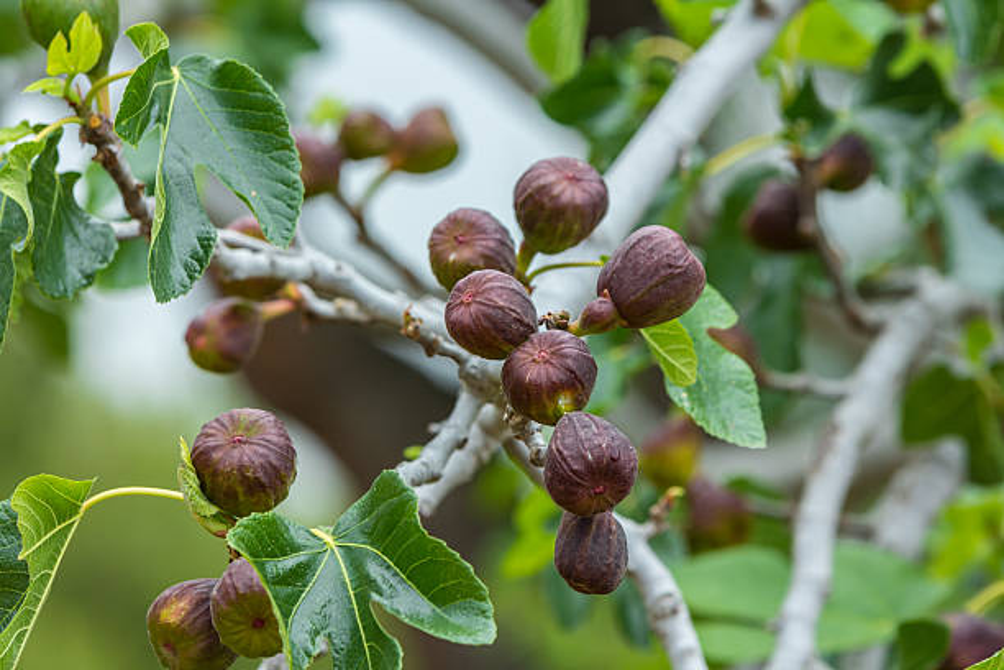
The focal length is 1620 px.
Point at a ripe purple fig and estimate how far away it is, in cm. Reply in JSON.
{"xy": [245, 460], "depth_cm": 65.1}
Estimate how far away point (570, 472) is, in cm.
61.9
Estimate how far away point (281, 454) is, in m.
0.665
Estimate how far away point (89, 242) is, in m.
0.753
